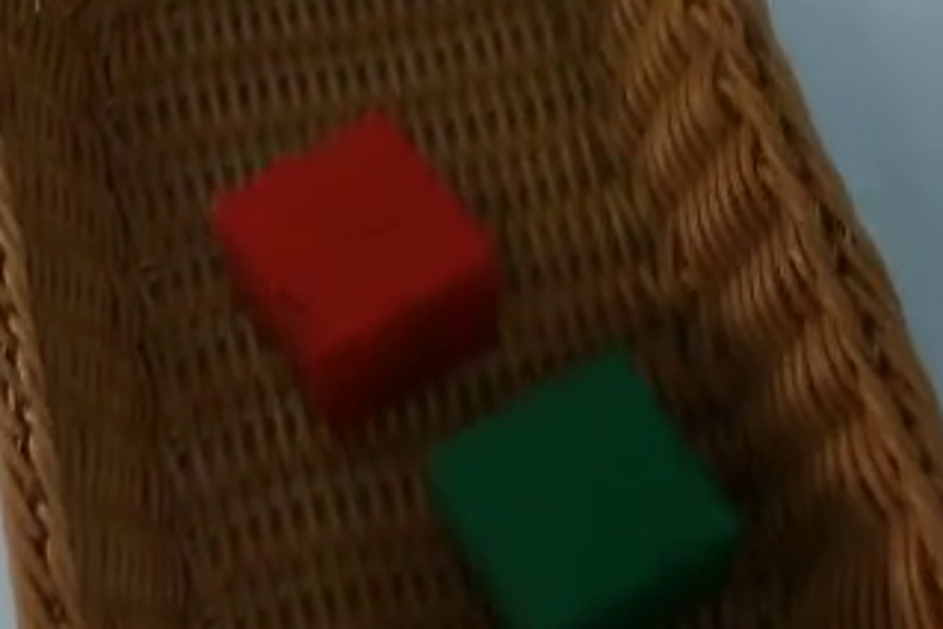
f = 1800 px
Query: The red cube at pixel (x=365, y=267) is the destination. Which way should the green cube at pixel (x=574, y=500) be pushed: left or right?
Result: left
Query: Is the green cube at pixel (x=574, y=500) under 1 in wide?
Result: no
Query: To bring the green cube at pixel (x=574, y=500) over to the red cube at pixel (x=365, y=267), does the robot need to move it down or up in the image?
Result: up
